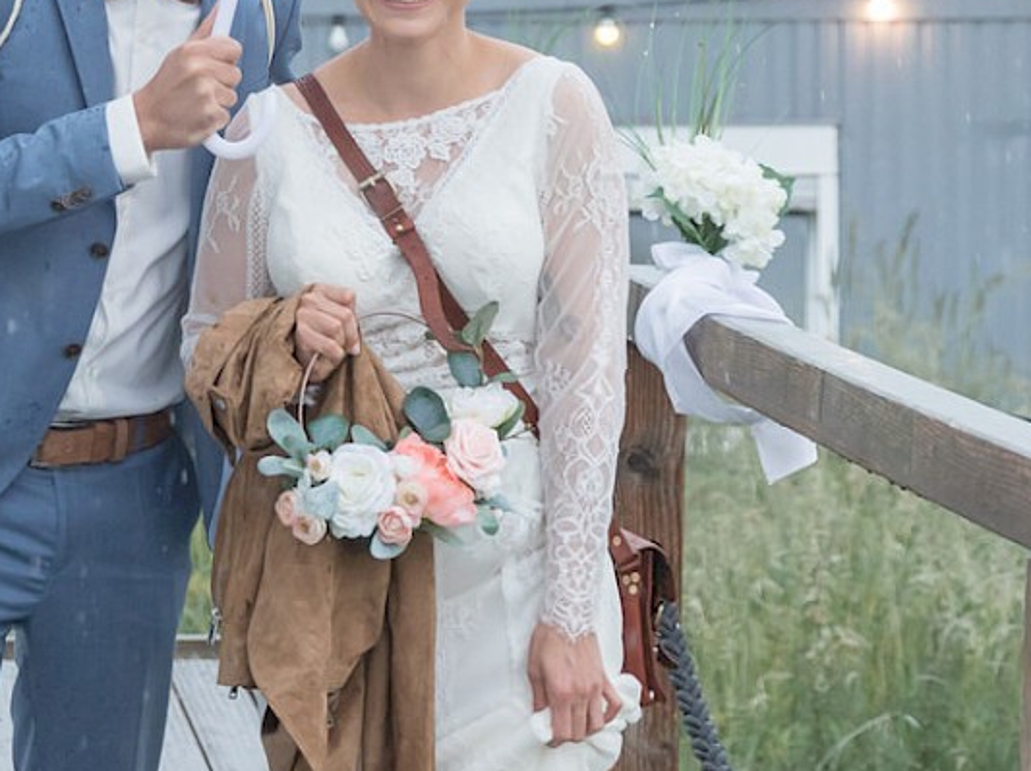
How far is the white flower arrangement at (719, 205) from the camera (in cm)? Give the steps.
Edge pixels: (629, 135), (784, 216)
Physical size ≈ 24.8 cm
Size in the image = √((784 − 629)² + (216 − 135)²) = 175 px
Focal length ≈ 2980 px
Depth = focal length × physical size / size in the image = 2980 × 24.8 / 175 = 422.3 cm
